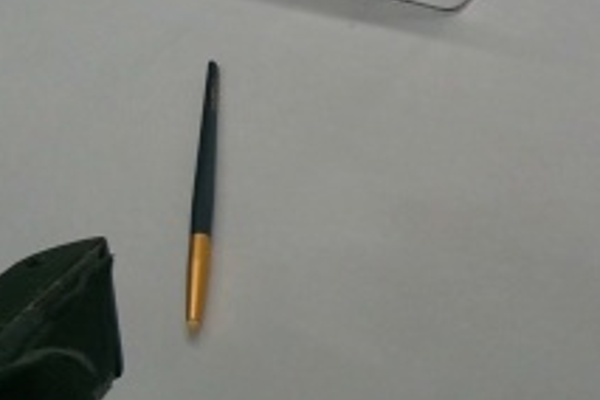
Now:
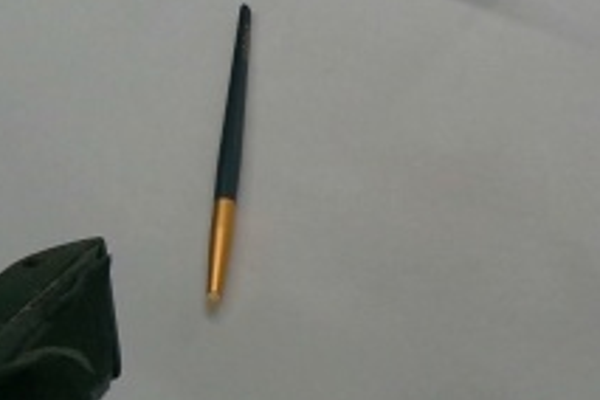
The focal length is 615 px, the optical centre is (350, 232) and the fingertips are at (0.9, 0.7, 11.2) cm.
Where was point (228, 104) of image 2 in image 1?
[200, 150]
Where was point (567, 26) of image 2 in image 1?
[510, 43]
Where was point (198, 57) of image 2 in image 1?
[172, 113]
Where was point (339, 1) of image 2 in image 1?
[298, 47]
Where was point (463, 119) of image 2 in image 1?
[418, 138]
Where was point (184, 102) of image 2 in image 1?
[160, 154]
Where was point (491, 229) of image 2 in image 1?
[453, 235]
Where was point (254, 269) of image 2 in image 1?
[232, 296]
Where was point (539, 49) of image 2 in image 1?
[485, 67]
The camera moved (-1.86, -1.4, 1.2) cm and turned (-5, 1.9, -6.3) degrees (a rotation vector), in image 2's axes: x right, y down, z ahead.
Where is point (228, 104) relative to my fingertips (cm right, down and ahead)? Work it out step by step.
Match in image 1: (200, 150)
Lens distortion: small
Without the rotation = (200, 150) rotated by (5, -1.9, 6.3) degrees = (189, 76)
Shift in x = 189 - 228 = -39 px
Pixels from centre = 189 - 350 = -161 px
Depth = (focal length * move right - pixels from centre * move ahead) / shift = (615 * (-1.86) - (-161) * 1.2) / (-39) = (-1143.9 - (-193.2)) / (-39) = -950.7 / (-39) = 24.4 cm
Right of the camera = (x - centre x) * depth / focal length = (228 - 350) * 24.4 / 615 = -4.8 cm
Down from the camera = (y - centre y) * depth / focal length = (104 - 232) * 24.4 / 615 = -5.1 cm
From the fingertips = (right, down, depth) - fingertips = (-4.8, -5.1, 24.4) - (0.9, 0.7, 11.2) = (-5.7, -5.8, 13.2) cm
Would the fingertips close on that exact spot? no
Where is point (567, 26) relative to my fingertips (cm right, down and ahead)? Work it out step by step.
Match in image 1: (510, 43)
Lens distortion: small
Without the rotation = (510, 43) rotated by (5, -1.9, 6.3) degrees = (516, 3)
Shift in x = 516 - 567 = -51 px
Pixels from centre = 516 - 350 = 166 px
Depth = (focal length * move right - pixels from centre * move ahead) / shift = (615 * (-1.86) - 166 * 1.2) / (-51) = (-1143.9 - 199.2) / (-51) = -1343.1 / (-51) = 26.3 cm
Right of the camera = (x - centre x) * depth / focal length = (567 - 350) * 26.3 / 615 = 9.3 cm
Down from the camera = (y - centre y) * depth / focal length = (26 - 232) * 26.3 / 615 = -8.8 cm
From the fingertips = (right, down, depth) - fingertips = (9.3, -8.8, 26.3) - (0.9, 0.7, 11.2) = (8.4, -9.5, 15.1) cm
Would the fingertips close on that exact spot? no
